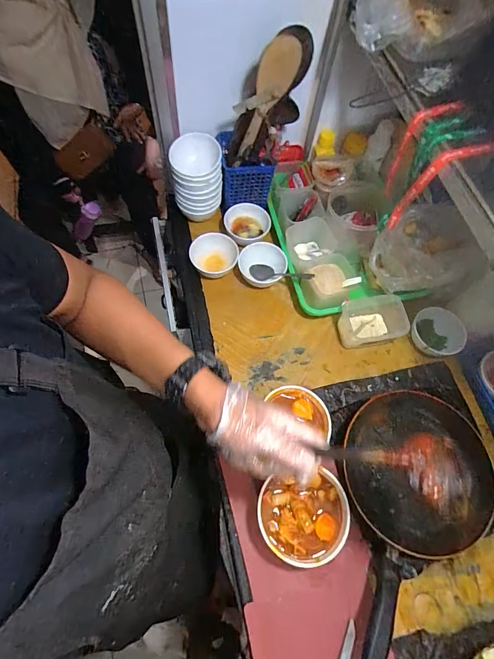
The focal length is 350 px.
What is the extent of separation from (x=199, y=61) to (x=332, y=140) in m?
0.307

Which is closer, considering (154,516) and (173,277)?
(154,516)

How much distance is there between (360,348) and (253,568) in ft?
1.323

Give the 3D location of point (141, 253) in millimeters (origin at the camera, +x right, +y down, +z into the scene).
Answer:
(-514, -371, 1715)

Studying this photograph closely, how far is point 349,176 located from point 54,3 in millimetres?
921

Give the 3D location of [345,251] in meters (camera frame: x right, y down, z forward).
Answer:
(0.201, -0.159, 0.714)

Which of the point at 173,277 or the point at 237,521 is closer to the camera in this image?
the point at 237,521

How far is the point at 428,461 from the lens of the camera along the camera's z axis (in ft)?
1.048

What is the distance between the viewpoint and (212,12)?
526 mm

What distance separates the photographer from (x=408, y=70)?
18.39 inches

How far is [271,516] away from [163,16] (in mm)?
726

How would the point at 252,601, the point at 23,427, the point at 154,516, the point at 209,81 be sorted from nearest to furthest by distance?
the point at 23,427 < the point at 154,516 < the point at 252,601 < the point at 209,81

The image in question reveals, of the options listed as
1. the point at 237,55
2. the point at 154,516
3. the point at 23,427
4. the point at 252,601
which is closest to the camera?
the point at 23,427

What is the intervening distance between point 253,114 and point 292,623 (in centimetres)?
77.3

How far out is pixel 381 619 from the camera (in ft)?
1.428

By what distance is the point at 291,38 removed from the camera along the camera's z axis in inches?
18.61

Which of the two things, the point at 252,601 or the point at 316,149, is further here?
the point at 316,149

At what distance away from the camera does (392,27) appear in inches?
17.12

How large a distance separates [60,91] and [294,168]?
817 mm

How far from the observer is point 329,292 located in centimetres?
63.8

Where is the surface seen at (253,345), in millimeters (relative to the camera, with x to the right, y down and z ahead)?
(13, 30, 651)

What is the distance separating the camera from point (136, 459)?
1.129ft

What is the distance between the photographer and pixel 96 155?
1361 millimetres
